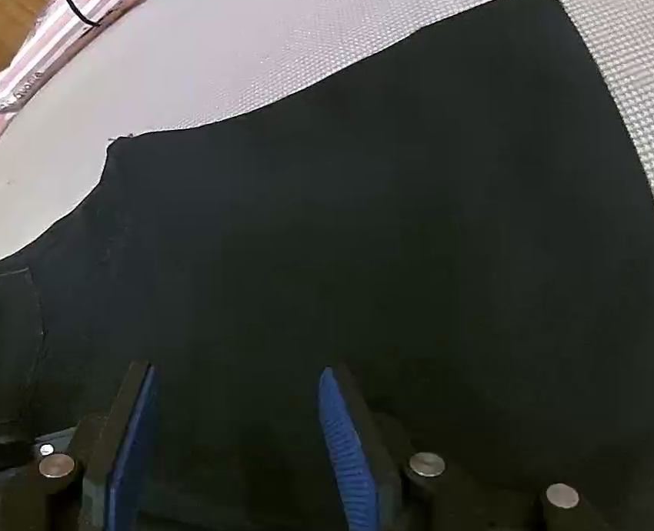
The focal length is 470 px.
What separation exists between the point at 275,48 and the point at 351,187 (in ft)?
0.426

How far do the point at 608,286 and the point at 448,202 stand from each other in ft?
0.222

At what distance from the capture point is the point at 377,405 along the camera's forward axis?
154 millimetres

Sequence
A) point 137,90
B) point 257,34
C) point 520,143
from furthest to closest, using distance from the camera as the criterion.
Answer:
1. point 137,90
2. point 257,34
3. point 520,143

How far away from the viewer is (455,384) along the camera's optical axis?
14.5 centimetres

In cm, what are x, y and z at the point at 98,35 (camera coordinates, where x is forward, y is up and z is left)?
(47.1, 27.7, 26.3)

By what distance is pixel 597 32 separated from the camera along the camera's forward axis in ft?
0.529

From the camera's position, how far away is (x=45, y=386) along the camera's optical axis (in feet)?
0.790

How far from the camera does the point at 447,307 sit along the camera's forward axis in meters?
0.157

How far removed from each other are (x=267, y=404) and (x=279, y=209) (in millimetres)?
85

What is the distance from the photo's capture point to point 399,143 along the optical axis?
19.2cm

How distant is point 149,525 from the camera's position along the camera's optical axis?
17.5cm

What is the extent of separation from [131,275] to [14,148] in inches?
17.18

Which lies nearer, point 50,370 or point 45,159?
point 50,370

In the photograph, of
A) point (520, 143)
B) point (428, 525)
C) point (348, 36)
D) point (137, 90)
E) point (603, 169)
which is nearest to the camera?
point (428, 525)

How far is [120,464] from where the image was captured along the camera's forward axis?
0.076m

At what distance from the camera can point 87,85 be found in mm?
429

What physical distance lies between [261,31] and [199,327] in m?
0.199

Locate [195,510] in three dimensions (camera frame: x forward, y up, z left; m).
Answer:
(0.168, -0.100, 0.049)

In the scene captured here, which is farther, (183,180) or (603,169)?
(183,180)

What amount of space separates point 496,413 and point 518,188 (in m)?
0.077

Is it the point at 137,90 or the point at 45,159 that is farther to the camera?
the point at 45,159

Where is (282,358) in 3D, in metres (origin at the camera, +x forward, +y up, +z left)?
(0.180, -0.036, 0.016)
